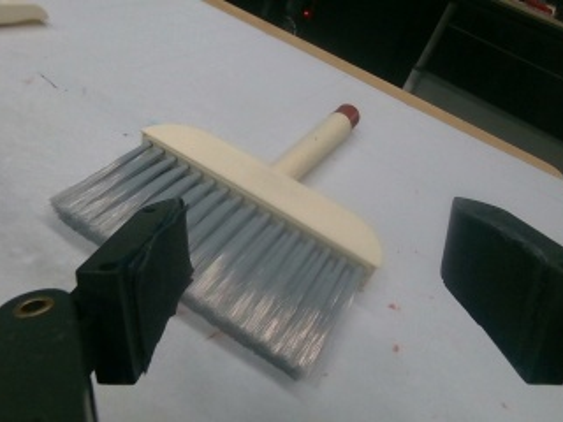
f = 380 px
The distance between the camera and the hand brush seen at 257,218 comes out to 212 mm.
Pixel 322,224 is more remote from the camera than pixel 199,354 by 47 mm.
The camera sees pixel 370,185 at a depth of 296 mm.
